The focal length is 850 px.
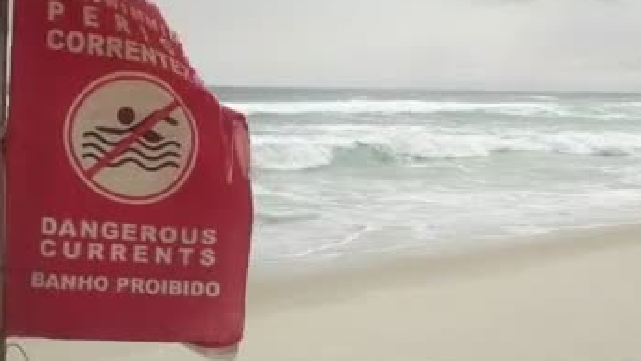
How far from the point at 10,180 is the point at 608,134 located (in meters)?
26.9

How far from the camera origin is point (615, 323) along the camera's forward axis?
587cm

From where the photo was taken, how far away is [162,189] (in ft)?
7.64

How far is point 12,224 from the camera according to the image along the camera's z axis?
2.25 m

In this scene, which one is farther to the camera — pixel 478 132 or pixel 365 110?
pixel 365 110

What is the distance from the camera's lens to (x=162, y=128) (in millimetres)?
2310

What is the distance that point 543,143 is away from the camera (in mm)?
23783

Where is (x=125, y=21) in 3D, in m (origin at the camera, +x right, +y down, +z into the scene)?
(-0.53, -0.43, 2.30)

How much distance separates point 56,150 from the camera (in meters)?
2.24

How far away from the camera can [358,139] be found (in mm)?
21916

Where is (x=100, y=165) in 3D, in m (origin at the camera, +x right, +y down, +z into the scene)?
(-0.58, -0.04, 2.27)

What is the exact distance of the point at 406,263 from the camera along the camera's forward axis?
7.80 m

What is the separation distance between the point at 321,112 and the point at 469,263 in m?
30.2

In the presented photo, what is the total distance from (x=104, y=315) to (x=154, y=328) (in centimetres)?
14

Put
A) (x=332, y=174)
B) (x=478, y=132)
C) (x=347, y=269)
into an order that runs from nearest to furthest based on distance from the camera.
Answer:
(x=347, y=269) < (x=332, y=174) < (x=478, y=132)

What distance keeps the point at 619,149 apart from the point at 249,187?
21925 mm

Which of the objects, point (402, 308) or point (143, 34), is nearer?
point (143, 34)

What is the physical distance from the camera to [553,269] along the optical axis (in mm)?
7616

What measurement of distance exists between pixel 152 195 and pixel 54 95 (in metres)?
0.37

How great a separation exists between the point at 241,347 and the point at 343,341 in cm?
66

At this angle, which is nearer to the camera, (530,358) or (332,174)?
(530,358)

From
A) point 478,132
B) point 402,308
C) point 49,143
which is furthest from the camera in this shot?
point 478,132

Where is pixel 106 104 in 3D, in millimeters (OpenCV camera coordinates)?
(-569, -202, 2266)
